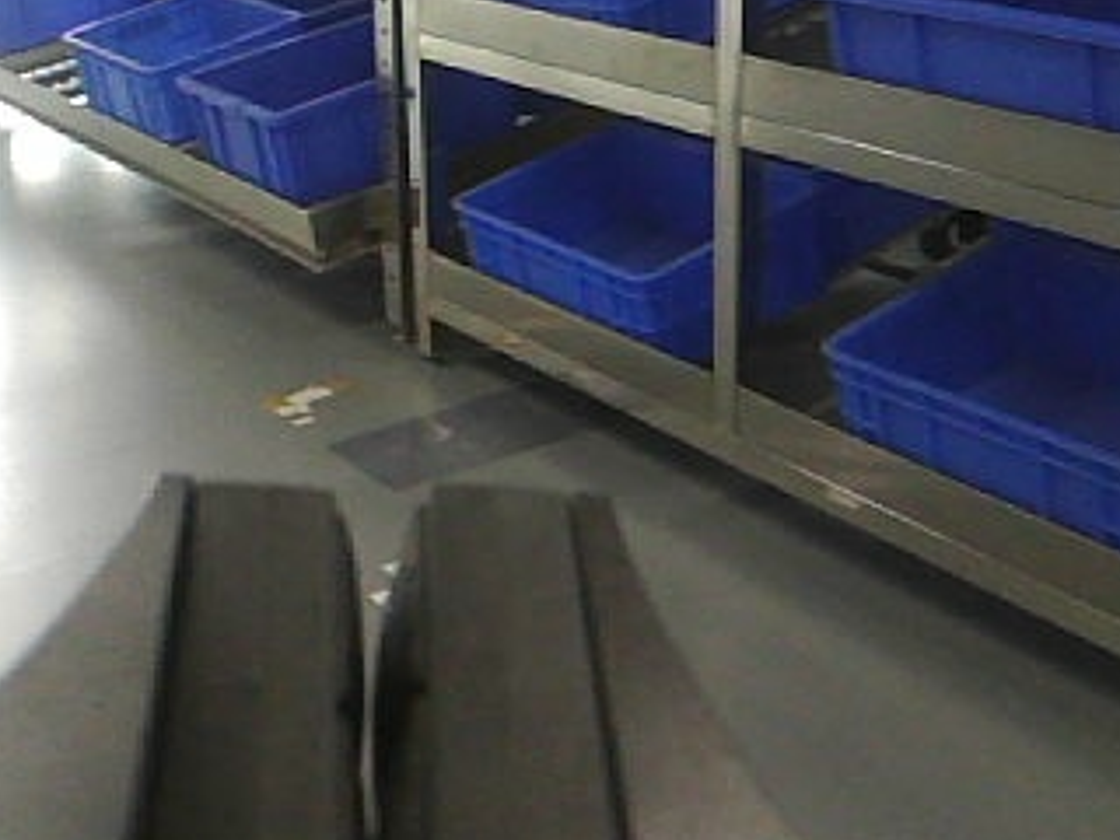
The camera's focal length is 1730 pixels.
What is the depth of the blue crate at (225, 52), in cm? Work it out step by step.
Real size ≈ 39.8 cm
Edges: (88, 100), (300, 27)
Size in pixels = √((300 - 88)² + (100 - 27)²) = 224 px
Distance = focal length × real size / size in pixels = 1730 × 39.8 / 224 = 307.4 cm
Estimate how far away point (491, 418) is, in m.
2.340
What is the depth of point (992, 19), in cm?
156.1
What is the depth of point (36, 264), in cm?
299.6
